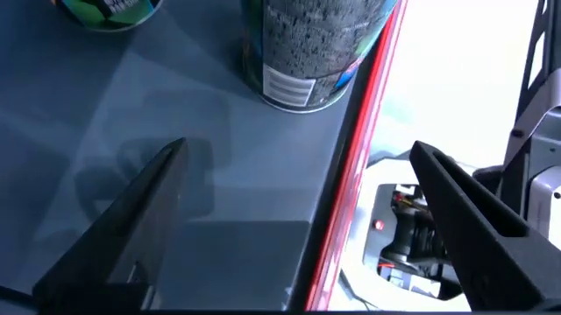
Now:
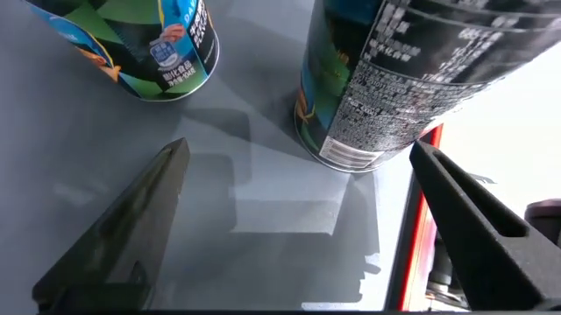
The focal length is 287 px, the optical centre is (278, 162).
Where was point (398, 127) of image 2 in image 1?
[316, 41]
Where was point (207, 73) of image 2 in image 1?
[152, 4]
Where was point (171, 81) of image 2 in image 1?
[112, 7]
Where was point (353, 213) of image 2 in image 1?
[289, 145]
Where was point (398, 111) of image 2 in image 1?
[309, 17]
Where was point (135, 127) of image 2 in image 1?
[77, 56]
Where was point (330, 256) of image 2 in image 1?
[264, 184]
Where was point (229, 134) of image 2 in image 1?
[174, 68]
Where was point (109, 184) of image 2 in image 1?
[48, 111]
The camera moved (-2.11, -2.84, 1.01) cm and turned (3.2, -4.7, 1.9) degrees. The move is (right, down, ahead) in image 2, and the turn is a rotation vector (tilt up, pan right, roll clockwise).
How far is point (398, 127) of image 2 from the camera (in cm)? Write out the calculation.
Same point in image 1: (316, 41)
Lens distortion: small
Without the rotation = (316, 41) rotated by (-3.2, 4.7, -1.9) degrees = (335, 56)
Shift in y = 56 - 127 = -71 px
Pixels from centre = 56 - 162 = -106 px
Depth = (focal length * move down - pixels from centre * move ahead) / shift = (287 * (-2.84) - (-106) * 1.01) / (-71) = (-815.08 - (-107.06)) / (-71) = -708.02 / (-71) = 10.0 cm
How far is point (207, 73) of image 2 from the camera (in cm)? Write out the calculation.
Same point in image 1: (152, 4)
Lens distortion: small
Without the rotation = (152, 4) rotated by (-3.2, 4.7, -1.9) degrees = (178, 32)
Shift in y = 32 - 73 = -41 px
Pixels from centre = 32 - 162 = -130 px
Depth = (focal length * move down - pixels from centre * move ahead) / shift = (287 * (-2.84) - (-130) * 1.01) / (-41) = (-815.08 - (-131.3)) / (-41) = -683.78 / (-41) = 16.7 cm
